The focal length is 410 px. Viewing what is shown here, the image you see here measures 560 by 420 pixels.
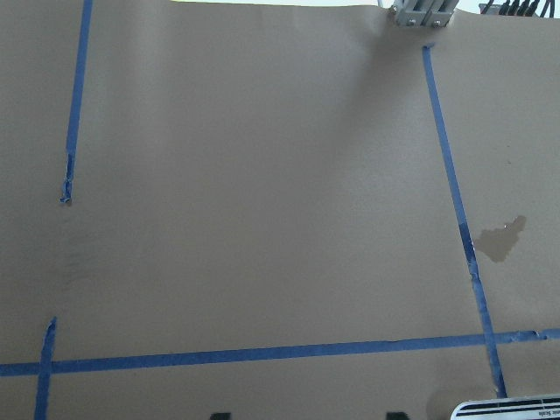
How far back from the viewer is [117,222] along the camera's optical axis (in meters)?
0.39

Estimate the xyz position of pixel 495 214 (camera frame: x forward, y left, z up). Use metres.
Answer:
(0.435, -0.230, -0.003)

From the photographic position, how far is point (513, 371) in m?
0.38

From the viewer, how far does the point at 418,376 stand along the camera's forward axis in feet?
1.22

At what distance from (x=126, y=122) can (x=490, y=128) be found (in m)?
0.41

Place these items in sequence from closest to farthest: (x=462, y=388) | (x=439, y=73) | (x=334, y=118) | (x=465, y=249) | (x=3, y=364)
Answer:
(x=3, y=364), (x=462, y=388), (x=465, y=249), (x=334, y=118), (x=439, y=73)

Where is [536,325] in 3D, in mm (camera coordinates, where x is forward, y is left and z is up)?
(399, -253, -111)

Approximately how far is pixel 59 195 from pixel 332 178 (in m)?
0.27

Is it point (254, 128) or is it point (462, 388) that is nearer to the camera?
point (462, 388)

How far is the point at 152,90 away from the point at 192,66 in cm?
5.3

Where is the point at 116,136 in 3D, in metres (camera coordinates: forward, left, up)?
(0.417, 0.167, 0.077)

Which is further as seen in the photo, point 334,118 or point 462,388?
point 334,118

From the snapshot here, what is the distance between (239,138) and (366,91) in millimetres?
159

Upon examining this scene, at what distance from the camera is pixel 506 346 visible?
38.9 centimetres

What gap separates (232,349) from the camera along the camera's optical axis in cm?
36.1

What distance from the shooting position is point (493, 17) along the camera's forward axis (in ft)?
1.74

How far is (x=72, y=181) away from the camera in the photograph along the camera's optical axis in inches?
15.58

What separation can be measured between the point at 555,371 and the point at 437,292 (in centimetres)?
13.2

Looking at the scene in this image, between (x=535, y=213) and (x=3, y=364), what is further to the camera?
(x=535, y=213)

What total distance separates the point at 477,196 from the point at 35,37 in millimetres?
513

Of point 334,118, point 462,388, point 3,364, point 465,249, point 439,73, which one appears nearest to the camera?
point 3,364

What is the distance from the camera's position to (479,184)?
445mm

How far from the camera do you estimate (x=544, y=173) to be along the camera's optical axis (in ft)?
1.50
